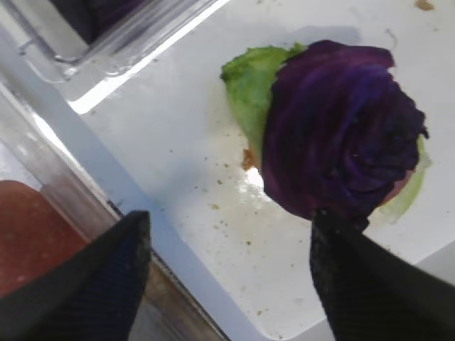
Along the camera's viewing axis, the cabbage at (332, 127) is 165 millimeters out.
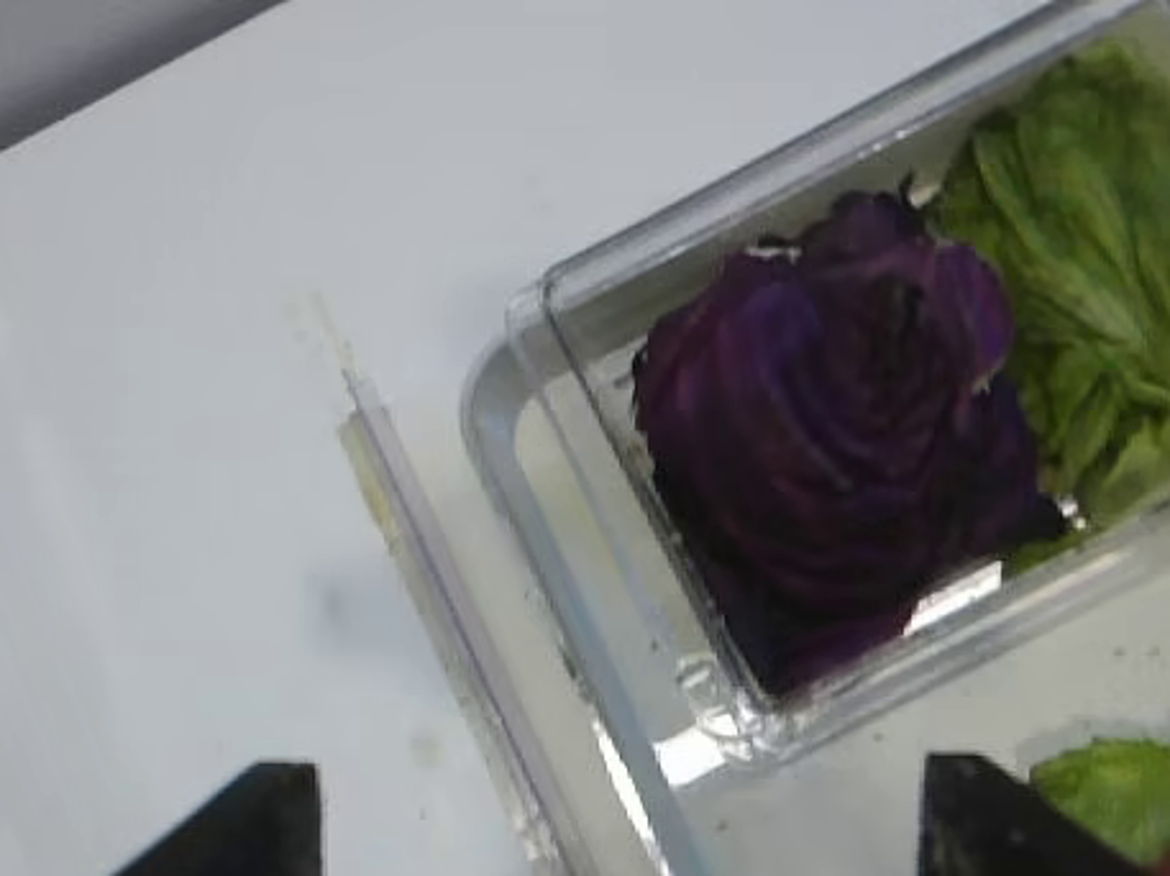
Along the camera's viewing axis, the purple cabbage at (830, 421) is 327 millimeters out.
